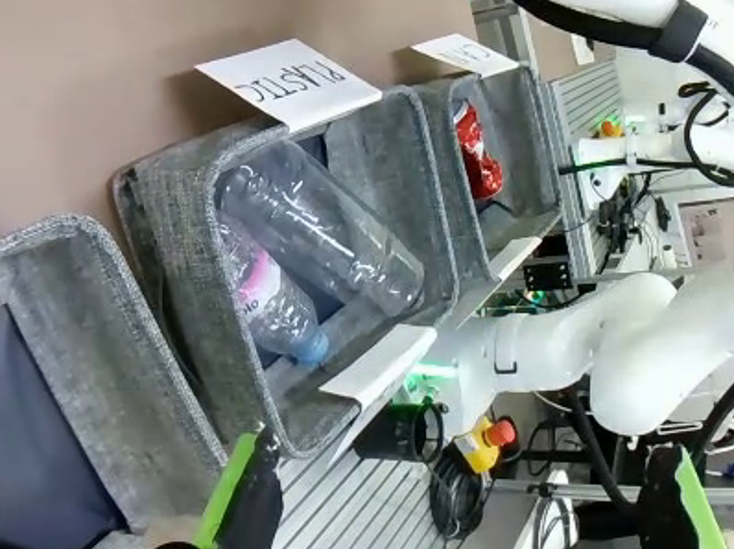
If I'm looking through this camera, how far away is pixel (50, 297)? 0.377 metres.
Need depth of pixel (281, 23) from the camera. 0.599 metres.
Quick one: depth of pixel (299, 513)? 0.786 metres.
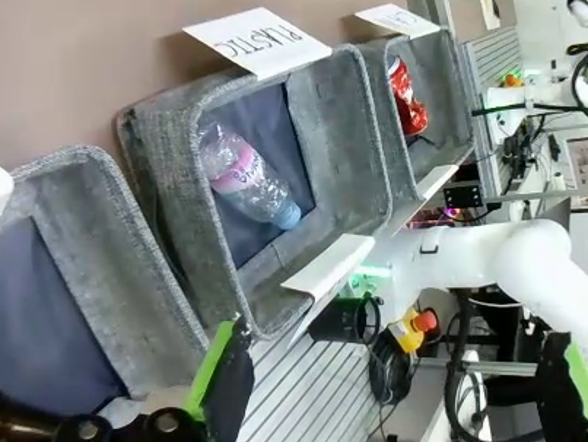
If I'm looking through this camera, how far away is pixel (197, 105)? 0.389 metres.
Need depth of pixel (0, 239) from the camera. 0.354 metres.
Quick one: depth of pixel (266, 363)? 0.799 metres.
